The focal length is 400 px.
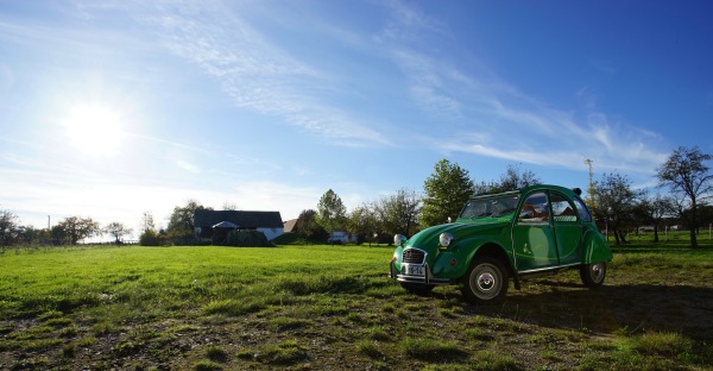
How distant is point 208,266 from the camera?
15.9 m

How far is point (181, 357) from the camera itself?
4.49m

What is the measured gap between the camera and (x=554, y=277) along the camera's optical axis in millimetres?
10789

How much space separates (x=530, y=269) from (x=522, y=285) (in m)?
1.77

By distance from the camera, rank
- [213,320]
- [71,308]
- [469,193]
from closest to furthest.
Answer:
[213,320]
[71,308]
[469,193]

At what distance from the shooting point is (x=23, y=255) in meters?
29.8

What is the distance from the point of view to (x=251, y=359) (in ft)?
14.3

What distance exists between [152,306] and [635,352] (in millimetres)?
7666

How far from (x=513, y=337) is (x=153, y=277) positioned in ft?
36.3

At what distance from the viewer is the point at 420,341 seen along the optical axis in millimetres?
4645

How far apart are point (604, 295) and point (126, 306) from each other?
9.36m

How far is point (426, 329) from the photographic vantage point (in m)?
5.50

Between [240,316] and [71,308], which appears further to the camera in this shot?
[71,308]

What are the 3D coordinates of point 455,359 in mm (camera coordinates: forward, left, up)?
(4191, -1031, -1809)

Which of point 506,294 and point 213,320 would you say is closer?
point 213,320

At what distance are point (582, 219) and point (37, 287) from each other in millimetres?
13722

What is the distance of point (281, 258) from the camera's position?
2427 cm

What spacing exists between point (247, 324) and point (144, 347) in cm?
146

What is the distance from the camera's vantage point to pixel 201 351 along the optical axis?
4.68m

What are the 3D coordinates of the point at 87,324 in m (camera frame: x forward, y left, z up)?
(6.46, 4.31, -2.22)

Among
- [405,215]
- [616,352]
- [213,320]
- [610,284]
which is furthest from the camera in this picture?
[405,215]

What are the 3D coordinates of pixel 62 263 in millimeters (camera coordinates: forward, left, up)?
(20234, 14756, -3905)

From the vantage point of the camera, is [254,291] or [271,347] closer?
[271,347]
